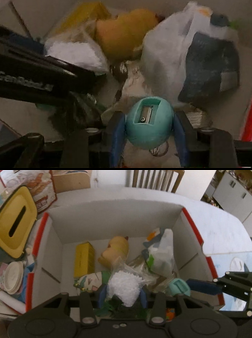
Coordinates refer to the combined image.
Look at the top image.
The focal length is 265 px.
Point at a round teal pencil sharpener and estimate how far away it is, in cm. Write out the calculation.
Pixel: (150, 125)
Opposite edges: (147, 150), (151, 96)
Size in the image = √((151 − 147)² + (150 − 96)²) = 54 px
True size ≈ 2.7 cm
Distance from the camera = focal length × true size / size in the image = 265 × 2.7 / 54 = 13.2 cm
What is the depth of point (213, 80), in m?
0.23
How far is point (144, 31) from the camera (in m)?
0.28
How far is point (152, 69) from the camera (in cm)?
20.9
